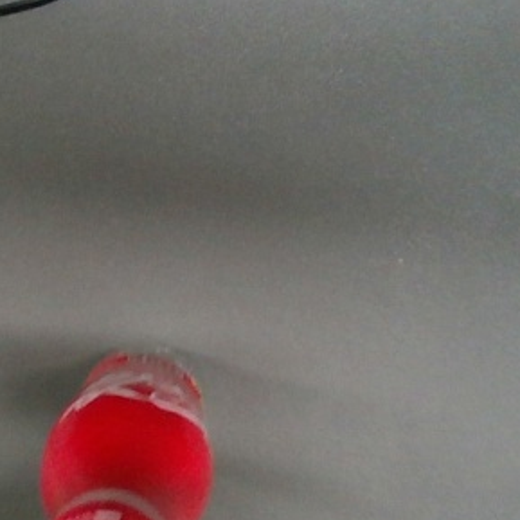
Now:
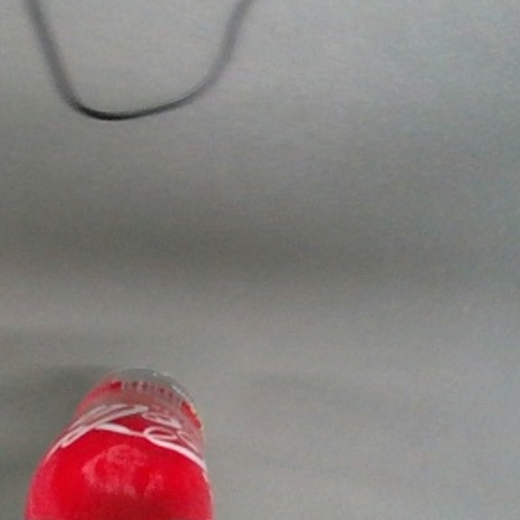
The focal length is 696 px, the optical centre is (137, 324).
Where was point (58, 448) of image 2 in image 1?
moved
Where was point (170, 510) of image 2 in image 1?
moved
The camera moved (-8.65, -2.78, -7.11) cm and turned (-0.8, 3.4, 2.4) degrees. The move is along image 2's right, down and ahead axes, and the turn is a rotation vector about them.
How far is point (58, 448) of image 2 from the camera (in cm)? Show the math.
Same point in image 1: it moved, so can't triangulate
Depth by eye ≈ 18.4 cm
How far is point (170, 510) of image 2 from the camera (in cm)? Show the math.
Same point in image 1: it moved, so can't triangulate
Depth by eye ≈ 16.0 cm
